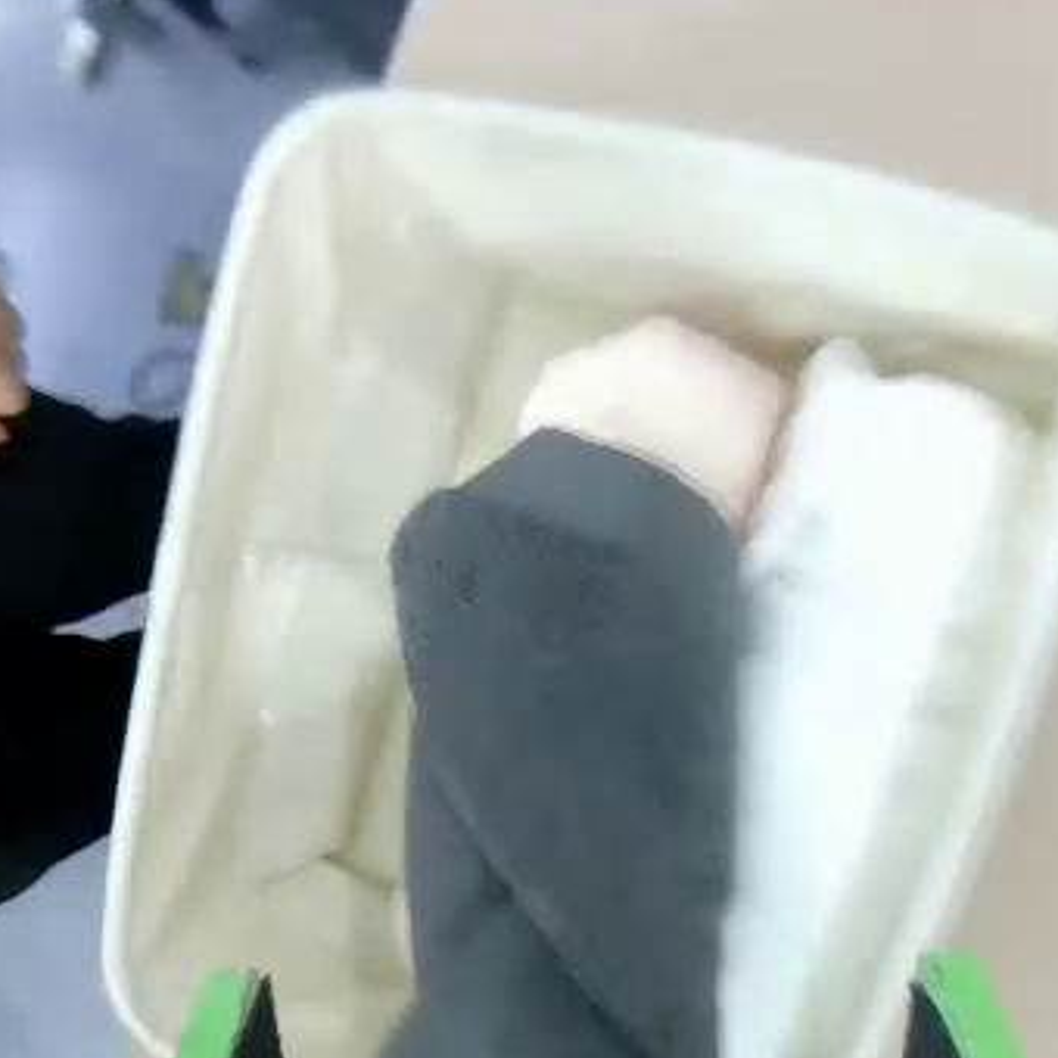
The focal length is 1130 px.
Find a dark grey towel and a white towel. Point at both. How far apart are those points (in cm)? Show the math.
Dark grey towel: at (567, 583), depth ≈ 22.4 cm
White towel: at (885, 502), depth ≈ 27.0 cm
Gap in the image plane ≈ 8.2 cm
Depth gap = 27.0 - 22.4 = 4.6 cm
Distance = √(gap in the image plane² + depth gap²) = √(8.2² + 4.6²) = 9.4 cm
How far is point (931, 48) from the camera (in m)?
0.323
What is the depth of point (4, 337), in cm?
51.5
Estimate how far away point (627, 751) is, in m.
0.226
